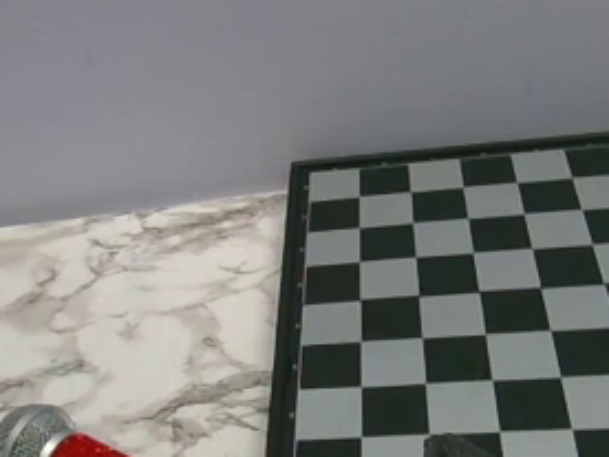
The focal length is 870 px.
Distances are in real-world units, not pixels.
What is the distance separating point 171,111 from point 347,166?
0.447 feet

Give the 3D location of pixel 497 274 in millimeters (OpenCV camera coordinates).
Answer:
(117, 30, 545)

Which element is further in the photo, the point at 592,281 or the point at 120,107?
the point at 120,107

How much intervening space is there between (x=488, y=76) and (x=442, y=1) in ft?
0.215

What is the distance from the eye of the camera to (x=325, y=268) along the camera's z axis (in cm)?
57.2

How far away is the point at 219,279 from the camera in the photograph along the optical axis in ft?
1.990

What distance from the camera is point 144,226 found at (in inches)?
26.35

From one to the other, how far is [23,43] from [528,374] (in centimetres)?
40.5

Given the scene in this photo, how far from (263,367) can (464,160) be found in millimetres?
221

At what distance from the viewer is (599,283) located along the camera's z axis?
528 mm

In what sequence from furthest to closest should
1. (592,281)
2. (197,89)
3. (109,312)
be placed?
(197,89), (109,312), (592,281)

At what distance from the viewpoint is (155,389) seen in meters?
0.531

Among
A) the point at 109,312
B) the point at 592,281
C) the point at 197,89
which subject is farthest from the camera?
the point at 197,89

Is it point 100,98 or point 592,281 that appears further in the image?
point 100,98

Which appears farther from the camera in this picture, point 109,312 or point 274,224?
point 274,224

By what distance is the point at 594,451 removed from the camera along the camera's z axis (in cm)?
43.5

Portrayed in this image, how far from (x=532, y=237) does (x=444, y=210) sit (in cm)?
6.2

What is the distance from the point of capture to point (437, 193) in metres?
0.617

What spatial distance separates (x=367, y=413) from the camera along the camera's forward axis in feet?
1.547

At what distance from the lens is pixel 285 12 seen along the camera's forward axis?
23.82 inches

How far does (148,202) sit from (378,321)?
9.82 inches

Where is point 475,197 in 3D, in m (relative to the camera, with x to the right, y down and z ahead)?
(0.114, -0.019, 0.607)

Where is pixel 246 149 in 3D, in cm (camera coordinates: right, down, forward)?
(-4.5, -5.9, 66.6)
